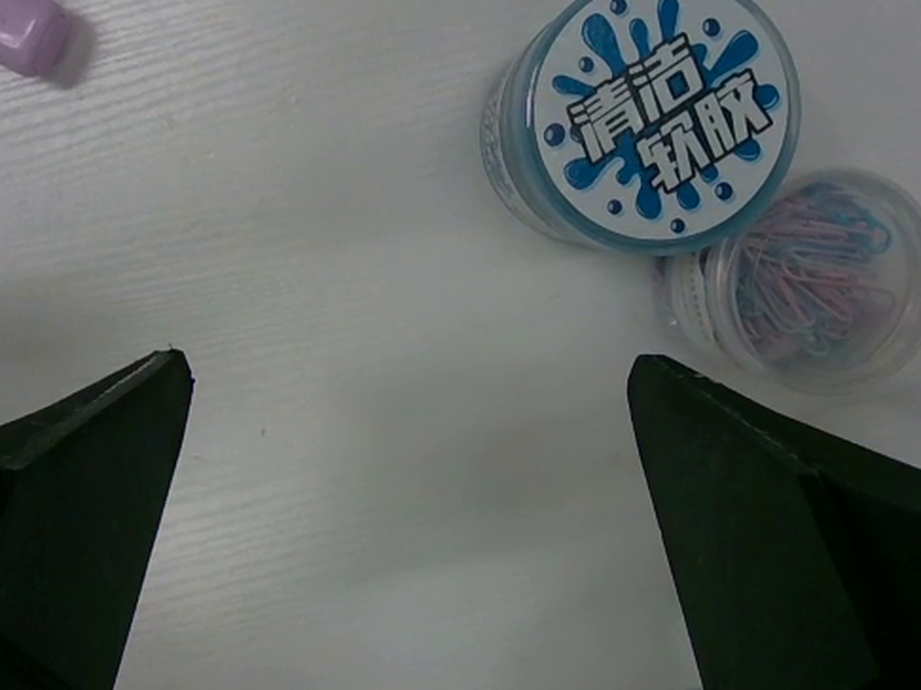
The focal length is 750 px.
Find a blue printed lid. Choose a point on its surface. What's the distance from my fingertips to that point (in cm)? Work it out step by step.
Where the fingertips would meet: pixel (404, 370), depth ≈ 14.9 cm
Blue printed lid: pixel (658, 90), depth ≈ 16.6 cm
Ahead = object depth - fingertip depth = 16.6 - 14.9 = 1.7 cm
Right of the fingertips ≈ 5.6 cm
Down from the fingertips ≈ -6.0 cm
Total distance = sqrt(ahead^2 + right^2 + down^2) = sqrt(1.7^2 + 5.6^2 + (-6.0)^2) = 8.4 cm
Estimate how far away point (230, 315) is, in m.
0.236
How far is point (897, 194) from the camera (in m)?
0.187
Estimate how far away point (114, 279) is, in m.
0.234
